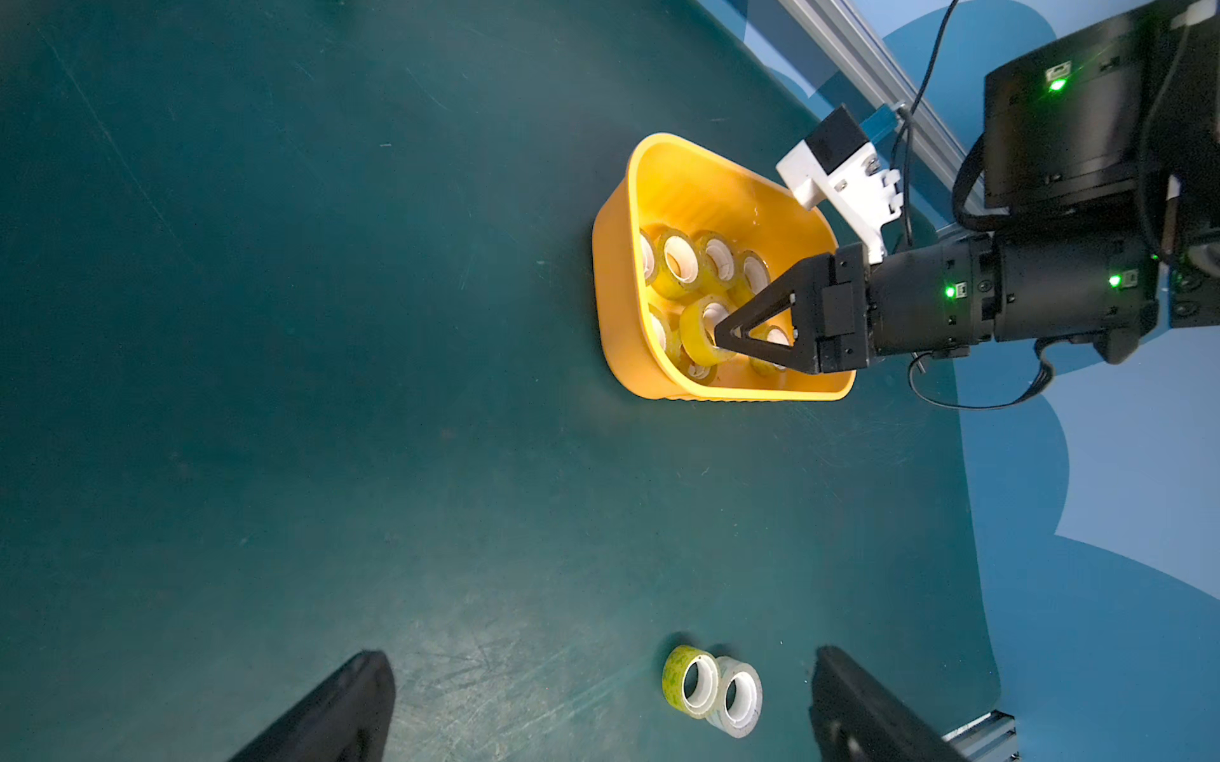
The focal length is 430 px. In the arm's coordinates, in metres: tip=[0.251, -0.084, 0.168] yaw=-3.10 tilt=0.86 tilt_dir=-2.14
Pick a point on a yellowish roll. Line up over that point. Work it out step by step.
Yellowish roll: at (694, 327)
Spot straight below the gripper: (437, 562)
Offset right in the picture ≈ 0.163 m
Offset up in the picture ≈ 0.144 m
Picture right, in the arm's axes = (cos(yaw), sin(yaw)) = (cos(-3.10), sin(-3.10)) = (-0.999, -0.042)
Picture up, in the arm's axes = (-sin(yaw), cos(yaw)) = (0.042, -0.999)
Move = offset right · picture right + offset up · picture up = 0.163 · (-0.999, -0.042) + 0.144 · (0.042, -0.999) = (-0.157, -0.151) m
Target = tip + move = (0.251, -0.084) + (-0.157, -0.151) = (0.094, -0.235) m
Distance to move = √((-0.157)² + (-0.151)²) = 0.218 m
Lined up before the move (within 0.02 m)? 0.218 ≥ 0.02, so no
